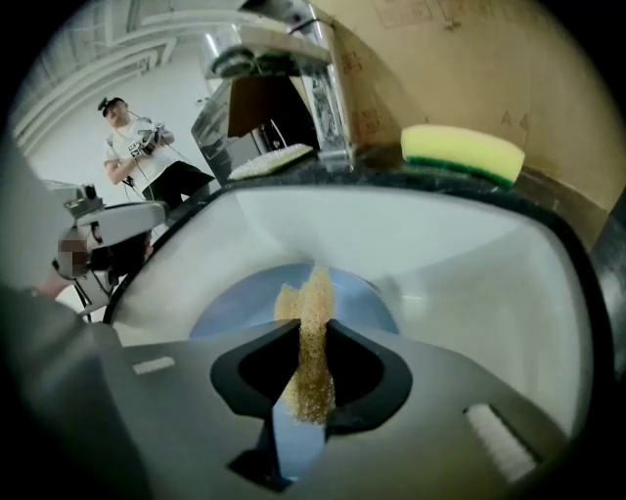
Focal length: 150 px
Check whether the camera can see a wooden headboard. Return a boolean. false
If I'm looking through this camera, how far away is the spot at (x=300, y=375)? 9.0 cm
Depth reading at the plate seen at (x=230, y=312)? 19.7 cm
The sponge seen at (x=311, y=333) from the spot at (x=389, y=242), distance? 11.0 cm
